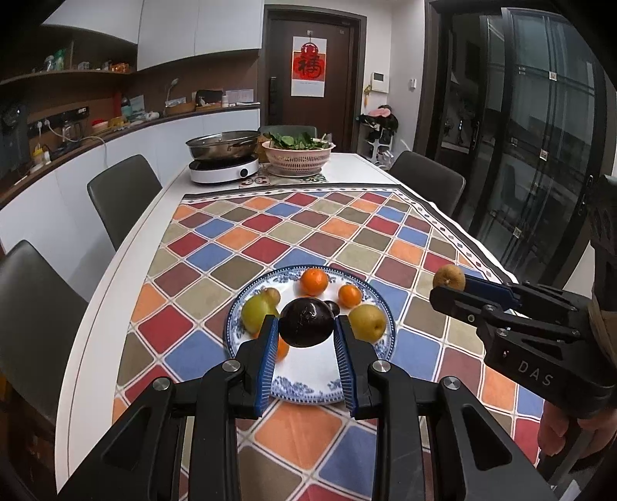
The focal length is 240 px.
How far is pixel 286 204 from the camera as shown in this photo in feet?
1.935

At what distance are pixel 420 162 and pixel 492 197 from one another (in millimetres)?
800

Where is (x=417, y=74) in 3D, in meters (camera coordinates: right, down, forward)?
(0.916, -1.536, 1.320)

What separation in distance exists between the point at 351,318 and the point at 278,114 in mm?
2275

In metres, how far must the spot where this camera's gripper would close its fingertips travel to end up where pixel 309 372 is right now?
0.147

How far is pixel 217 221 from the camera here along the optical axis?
1.696 feet

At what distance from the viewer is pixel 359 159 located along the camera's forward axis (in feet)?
3.416

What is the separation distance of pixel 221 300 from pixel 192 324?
2.28 inches

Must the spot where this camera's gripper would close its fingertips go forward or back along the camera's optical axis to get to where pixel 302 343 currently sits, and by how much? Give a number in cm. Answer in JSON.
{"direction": "back", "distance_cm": 1.8}

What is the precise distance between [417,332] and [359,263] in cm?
16.1

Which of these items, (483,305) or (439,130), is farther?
(439,130)

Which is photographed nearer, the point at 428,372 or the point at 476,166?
the point at 428,372

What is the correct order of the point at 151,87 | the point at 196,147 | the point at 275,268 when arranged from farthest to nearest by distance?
1. the point at 151,87
2. the point at 196,147
3. the point at 275,268

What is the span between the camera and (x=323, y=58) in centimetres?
165.3

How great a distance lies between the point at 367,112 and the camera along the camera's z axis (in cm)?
193.7

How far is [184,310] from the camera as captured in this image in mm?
311

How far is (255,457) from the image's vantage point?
0.553ft

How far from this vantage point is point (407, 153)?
0.848 metres

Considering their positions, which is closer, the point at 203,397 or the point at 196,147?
the point at 203,397

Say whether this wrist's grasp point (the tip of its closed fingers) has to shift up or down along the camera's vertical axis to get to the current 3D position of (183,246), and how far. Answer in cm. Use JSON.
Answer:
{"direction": "up", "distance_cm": 6.6}

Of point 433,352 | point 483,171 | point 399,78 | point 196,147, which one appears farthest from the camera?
point 399,78

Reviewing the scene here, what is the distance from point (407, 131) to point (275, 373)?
7.006 feet

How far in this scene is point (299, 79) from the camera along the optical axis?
1.766m

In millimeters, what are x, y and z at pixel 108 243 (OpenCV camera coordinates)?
(-1016, -95, 904)

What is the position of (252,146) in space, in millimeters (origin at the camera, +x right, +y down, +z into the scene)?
(-171, -368, 679)

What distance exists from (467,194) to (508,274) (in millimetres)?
1294

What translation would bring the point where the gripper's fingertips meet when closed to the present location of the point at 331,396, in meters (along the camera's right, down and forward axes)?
(0.026, 0.104, 0.085)
